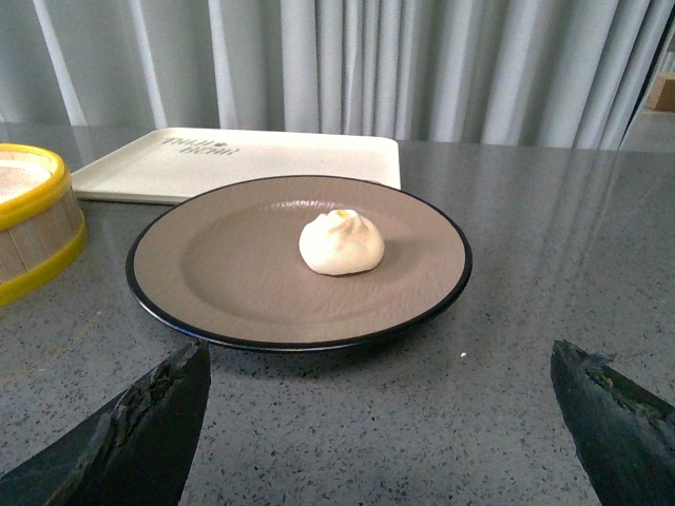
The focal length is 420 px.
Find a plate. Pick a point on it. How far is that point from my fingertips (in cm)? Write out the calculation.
Where the fingertips would meet: pixel (371, 352), depth: about 10.0 cm
Plate: pixel (216, 268), depth: about 29.3 cm
Forward = object depth - fingertip depth = 29.3 - 10.0 = 19.3 cm
Right of the fingertips: about -9.3 cm
Down from the fingertips: about -1.5 cm
Total distance = sqrt(forward^2 + right^2 + down^2) = sqrt(19.3^2 + (-9.3)^2 + (-1.5)^2) = 21.5 cm
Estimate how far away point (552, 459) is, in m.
0.20
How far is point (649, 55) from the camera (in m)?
0.58
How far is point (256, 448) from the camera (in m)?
0.20
